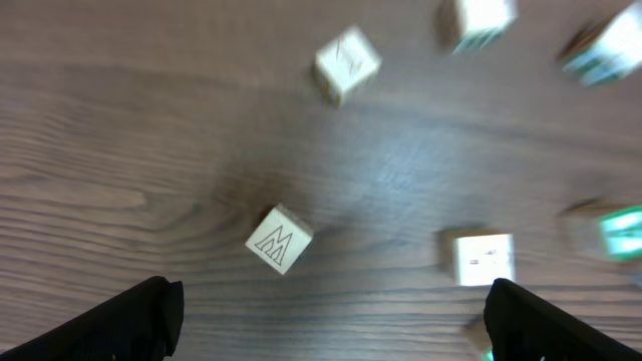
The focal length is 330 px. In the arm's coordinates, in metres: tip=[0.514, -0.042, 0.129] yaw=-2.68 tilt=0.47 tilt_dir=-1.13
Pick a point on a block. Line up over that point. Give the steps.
Block: pixel (279, 240)
Going straight down, the gripper lands at: (318, 232)
Offset right in the picture ≈ -0.024 m
Offset up in the picture ≈ -0.001 m
Picture right, in the arm's axes = (cos(yaw), sin(yaw)) = (cos(-2.68), sin(-2.68)) = (-0.895, -0.445)
Picture up, in the arm's axes = (-sin(yaw), cos(yaw)) = (0.445, -0.895)
Move = offset right × picture right + offset up × picture up = -0.024 × (-0.895, -0.445) + (-0.001) × (0.445, -0.895) = (0.021, 0.012) m
Target = tip + move = (0.514, -0.042) + (0.021, 0.012) = (0.535, -0.030) m
Distance to move = √(0.021² + 0.012²) = 0.024 m
Lined up already (within 0.02 m)? 0.024 ≥ 0.02, so no
